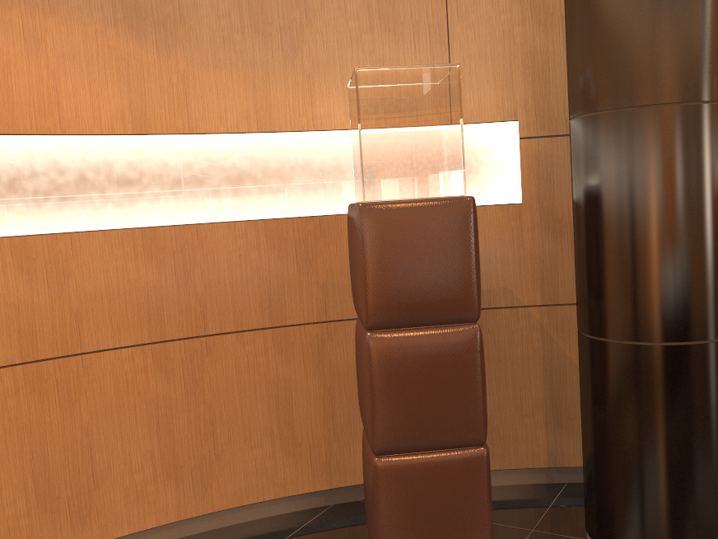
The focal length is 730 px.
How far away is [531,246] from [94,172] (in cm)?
206

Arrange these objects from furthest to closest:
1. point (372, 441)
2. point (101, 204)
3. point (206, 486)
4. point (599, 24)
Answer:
point (206, 486) → point (101, 204) → point (372, 441) → point (599, 24)

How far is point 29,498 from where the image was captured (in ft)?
9.95

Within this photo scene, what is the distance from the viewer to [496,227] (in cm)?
360

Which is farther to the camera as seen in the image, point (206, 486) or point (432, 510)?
point (206, 486)

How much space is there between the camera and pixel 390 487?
9.23 ft

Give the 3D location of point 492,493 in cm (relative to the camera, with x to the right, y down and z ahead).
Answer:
(68, 113, 369)

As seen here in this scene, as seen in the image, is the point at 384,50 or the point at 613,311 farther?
the point at 384,50

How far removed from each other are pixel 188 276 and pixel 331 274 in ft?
2.20

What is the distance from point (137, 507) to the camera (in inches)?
129

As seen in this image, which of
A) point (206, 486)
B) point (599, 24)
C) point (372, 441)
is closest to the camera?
point (599, 24)

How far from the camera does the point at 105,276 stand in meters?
3.16

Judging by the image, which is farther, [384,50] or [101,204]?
[384,50]

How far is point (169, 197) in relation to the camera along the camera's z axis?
3279 millimetres

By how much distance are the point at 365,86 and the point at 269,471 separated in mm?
1896

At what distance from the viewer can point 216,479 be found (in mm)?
3436

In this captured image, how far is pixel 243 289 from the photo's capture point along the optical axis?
343cm

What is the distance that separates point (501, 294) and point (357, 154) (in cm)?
121

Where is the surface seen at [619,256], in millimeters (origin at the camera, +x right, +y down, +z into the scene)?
(944, -46, 2620)

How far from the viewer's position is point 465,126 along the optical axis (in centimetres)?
356

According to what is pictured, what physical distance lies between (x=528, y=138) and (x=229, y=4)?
154 centimetres

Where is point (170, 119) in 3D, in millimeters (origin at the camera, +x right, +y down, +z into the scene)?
(-835, -664, 3260)

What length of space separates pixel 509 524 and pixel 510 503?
23 cm
